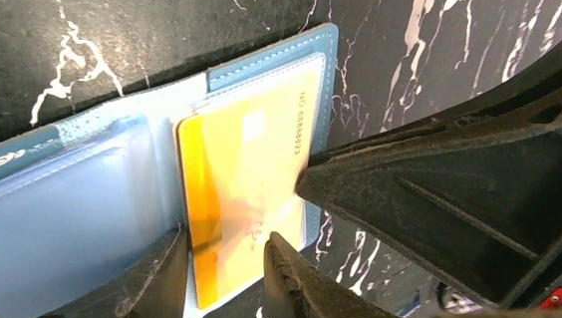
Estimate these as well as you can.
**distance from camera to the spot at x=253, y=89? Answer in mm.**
137

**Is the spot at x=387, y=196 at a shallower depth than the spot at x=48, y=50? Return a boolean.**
False

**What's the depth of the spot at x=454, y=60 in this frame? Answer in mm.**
241

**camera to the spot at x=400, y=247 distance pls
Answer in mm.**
160

